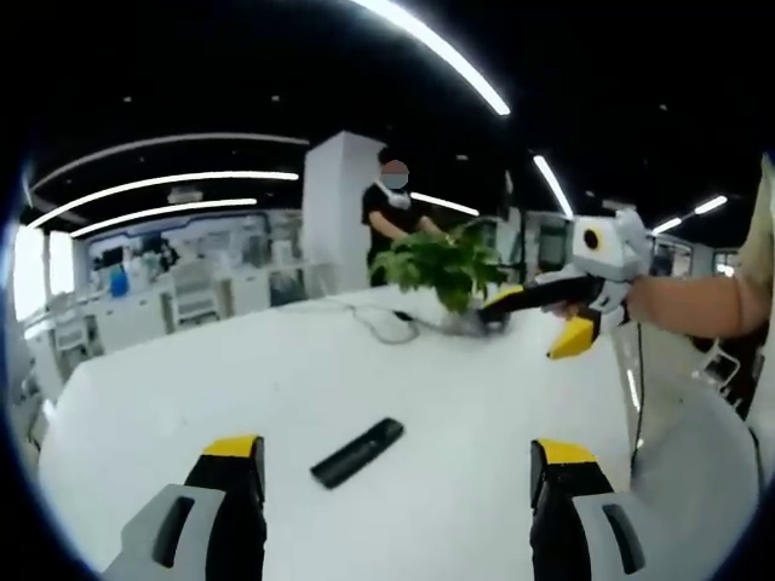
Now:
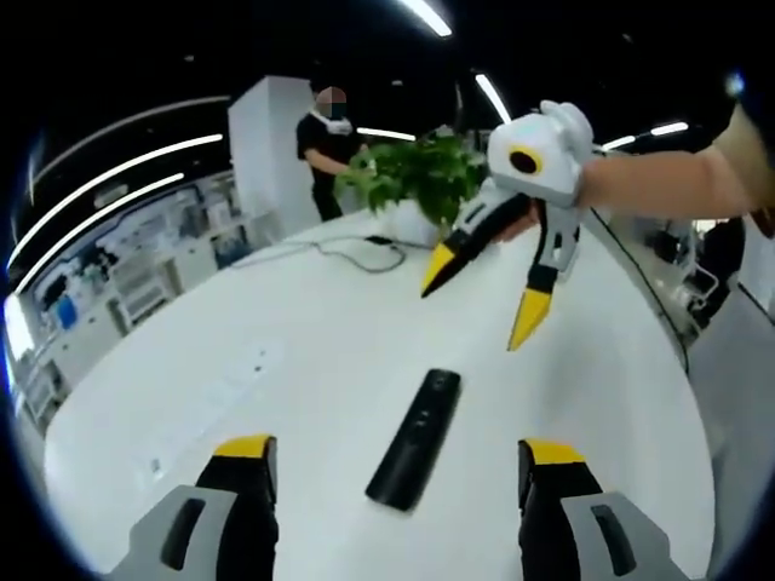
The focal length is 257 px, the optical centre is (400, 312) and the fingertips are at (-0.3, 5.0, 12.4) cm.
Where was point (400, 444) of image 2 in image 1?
[348, 451]
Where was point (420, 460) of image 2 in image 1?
[356, 466]
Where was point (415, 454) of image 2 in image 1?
[354, 461]
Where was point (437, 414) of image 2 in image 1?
[380, 446]
